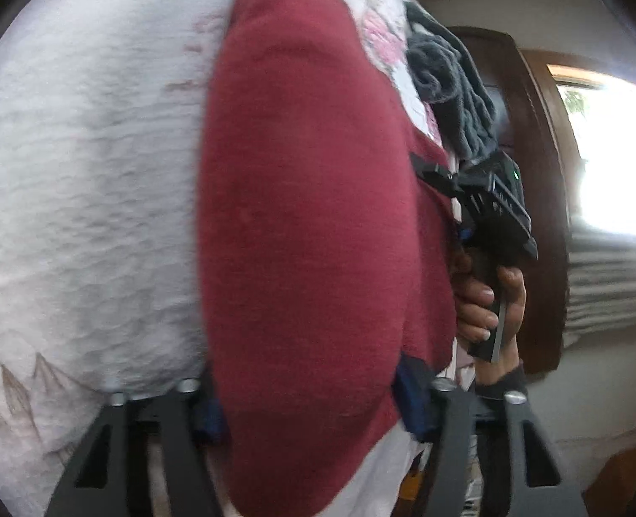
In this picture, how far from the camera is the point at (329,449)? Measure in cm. 8.0 cm
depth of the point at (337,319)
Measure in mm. 84 mm
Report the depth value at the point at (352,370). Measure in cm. 8.2 cm
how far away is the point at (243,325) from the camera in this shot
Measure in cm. 7.8 cm
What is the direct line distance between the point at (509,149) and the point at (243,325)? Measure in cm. 124.2 cm
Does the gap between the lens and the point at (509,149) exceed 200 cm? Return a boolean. false
